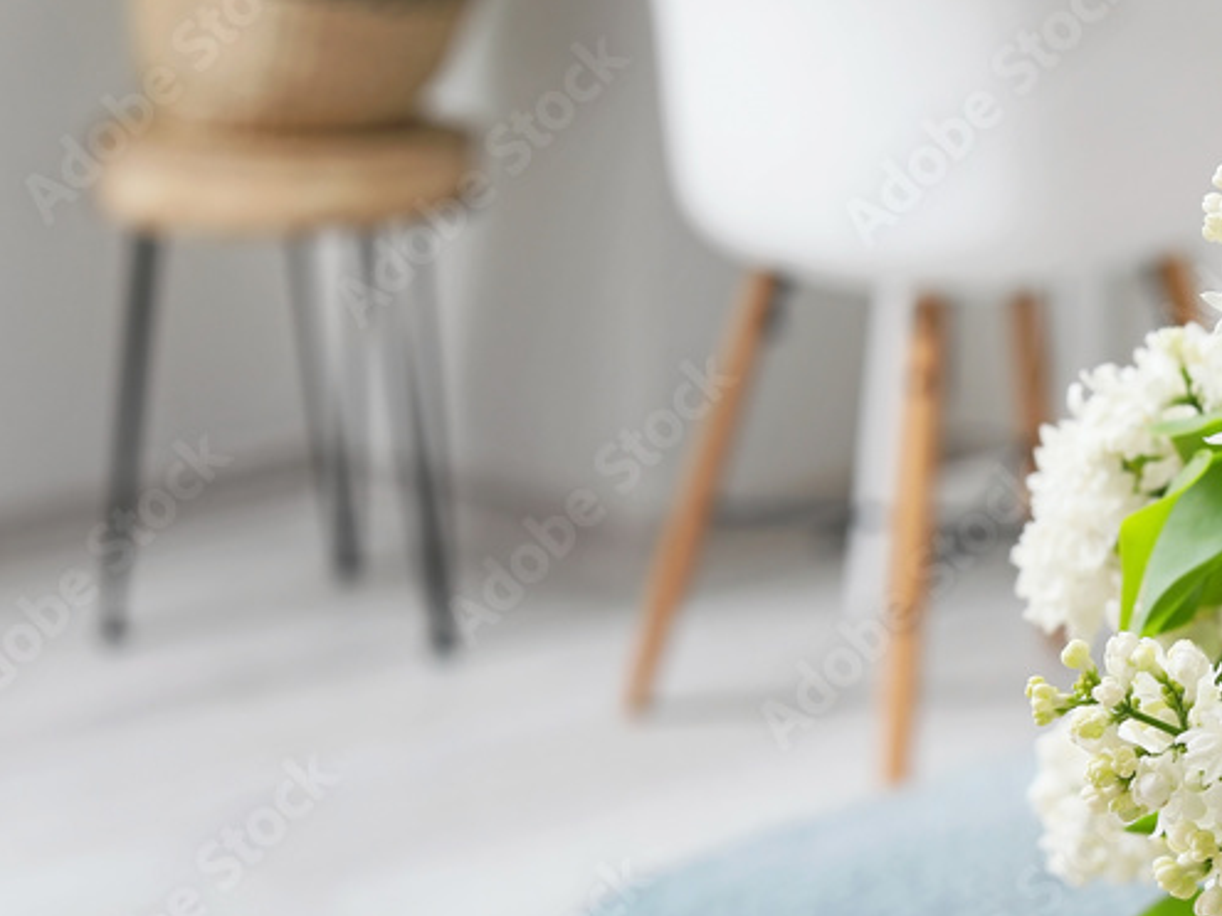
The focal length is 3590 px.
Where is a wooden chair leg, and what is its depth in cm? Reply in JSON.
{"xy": [914, 534], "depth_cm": 280.6}
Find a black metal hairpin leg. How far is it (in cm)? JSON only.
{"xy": [415, 440], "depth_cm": 310.0}
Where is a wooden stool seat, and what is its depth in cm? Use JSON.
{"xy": [280, 179], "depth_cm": 292.3}
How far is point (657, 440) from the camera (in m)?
3.429
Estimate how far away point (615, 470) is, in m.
3.426
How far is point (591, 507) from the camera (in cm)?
345.1
